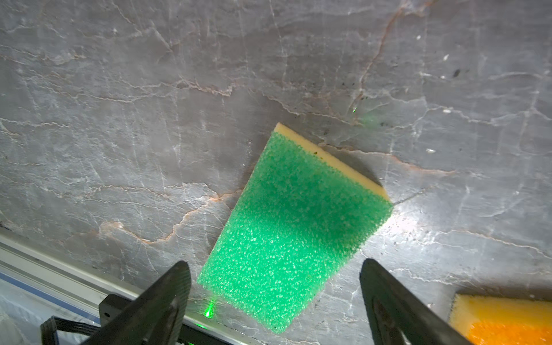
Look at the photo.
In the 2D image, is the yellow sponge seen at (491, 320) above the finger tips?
No.
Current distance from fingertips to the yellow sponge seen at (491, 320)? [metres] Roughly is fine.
Roughly 0.12m.
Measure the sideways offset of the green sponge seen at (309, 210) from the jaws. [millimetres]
Estimate: 19mm to the right.
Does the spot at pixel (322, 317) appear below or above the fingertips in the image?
In the image, the spot at pixel (322, 317) is below the fingertips.
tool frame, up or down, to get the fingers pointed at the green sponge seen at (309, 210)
The gripper should go up.
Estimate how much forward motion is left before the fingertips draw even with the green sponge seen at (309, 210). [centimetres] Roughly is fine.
Approx. 2cm.
